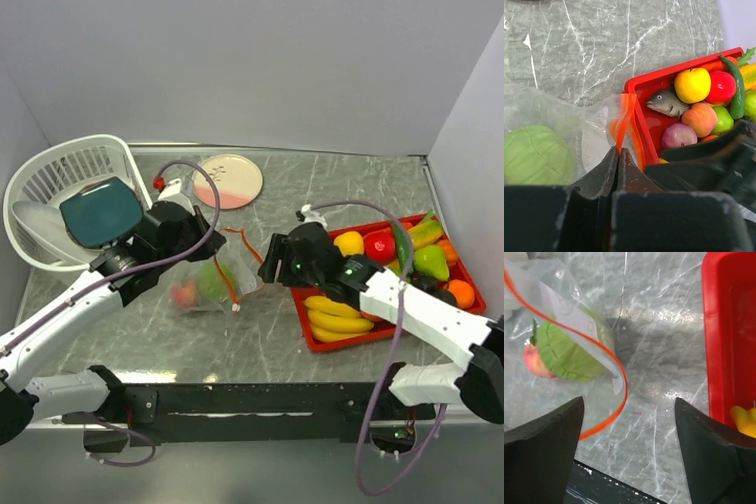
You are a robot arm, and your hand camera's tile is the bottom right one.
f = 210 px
Tell me which is closer to the gripper: the green cabbage at [566, 351] or the pink peach at [531, 360].
A. the green cabbage
B. the pink peach
A

